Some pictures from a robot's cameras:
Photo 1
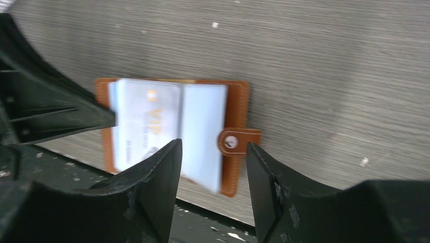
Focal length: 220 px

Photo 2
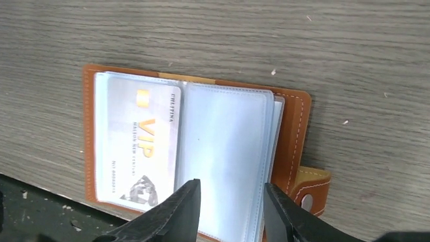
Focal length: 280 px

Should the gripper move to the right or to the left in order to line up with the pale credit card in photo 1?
Left.
